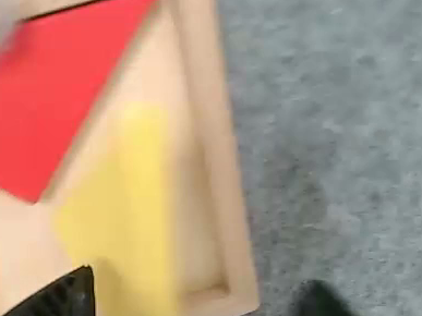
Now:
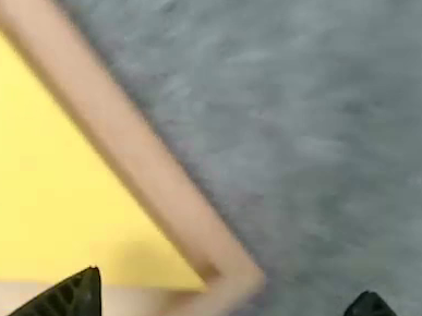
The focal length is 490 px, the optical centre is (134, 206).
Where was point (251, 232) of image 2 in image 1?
[262, 262]
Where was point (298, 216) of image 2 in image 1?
[303, 263]
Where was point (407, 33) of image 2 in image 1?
out of view
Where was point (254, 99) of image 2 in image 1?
[317, 157]
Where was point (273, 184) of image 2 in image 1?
[297, 230]
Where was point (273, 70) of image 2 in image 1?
[341, 141]
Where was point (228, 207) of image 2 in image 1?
[256, 234]
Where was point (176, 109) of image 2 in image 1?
[257, 139]
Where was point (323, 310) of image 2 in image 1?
out of view
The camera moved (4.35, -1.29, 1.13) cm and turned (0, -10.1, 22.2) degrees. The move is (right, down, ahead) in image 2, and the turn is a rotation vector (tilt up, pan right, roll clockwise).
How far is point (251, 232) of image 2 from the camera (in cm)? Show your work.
In image 1: (262, 262)
Lens distortion: small
Without the rotation = (262, 262) rotated by (0, 10.1, -22.2) degrees = (371, 192)
Disparity in x = 371 − 251 = 120 px
Pixels from centre = 371 − 134 = 237 px
Depth = (focal length × move right − pixels from centre × move ahead) / disparity = (490 × 4.35 − 237 × 1.13) / 120 = (2131.5 − 267.81) / 120 = 1863.69 / 120 = 15.5 cm
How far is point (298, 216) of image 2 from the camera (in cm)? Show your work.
In image 1: (303, 263)
Lens distortion: small
Without the rotation = (303, 263) rotated by (0, 10.1, -22.2) degrees = (415, 176)
Disparity in x = 415 − 298 = 117 px
Pixels from centre = 415 − 134 = 281 px
Depth = (focal length × move right − pixels from centre × move ahead) / disparity = (490 × 4.35 − 281 × 1.13) / 117 = (2131.5 − 317.53) / 117 = 1813.97 / 117 = 15.5 cm
